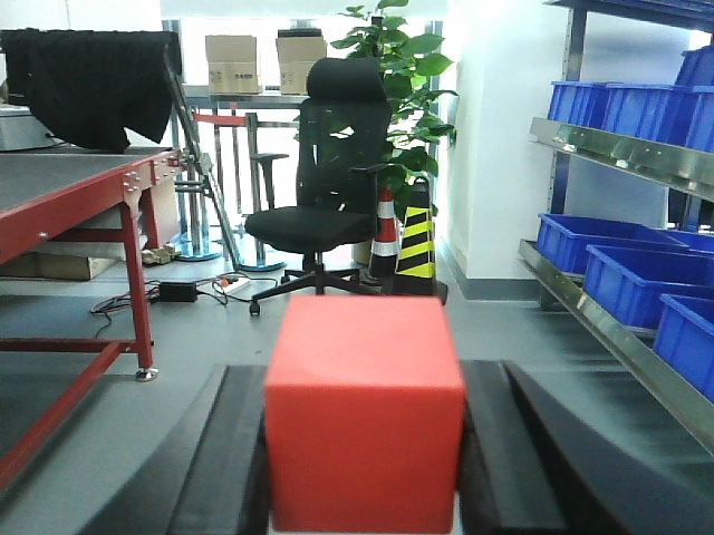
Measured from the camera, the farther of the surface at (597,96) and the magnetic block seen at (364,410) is the surface at (597,96).
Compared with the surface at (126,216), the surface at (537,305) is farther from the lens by 2.9 ft.
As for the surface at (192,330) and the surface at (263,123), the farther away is the surface at (263,123).
